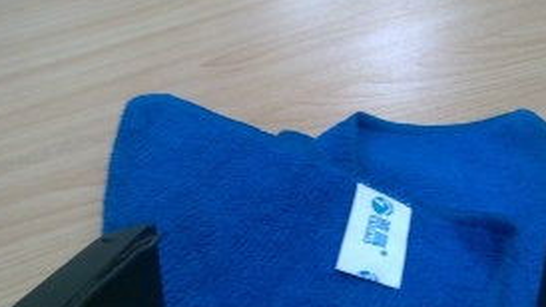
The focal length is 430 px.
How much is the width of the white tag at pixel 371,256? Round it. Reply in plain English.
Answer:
A gripper closing on the white tag at pixel 371,256 needs an opening of about 2 centimeters.
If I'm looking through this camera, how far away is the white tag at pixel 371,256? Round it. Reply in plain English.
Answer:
The camera is separated from the white tag at pixel 371,256 by 16 centimeters.
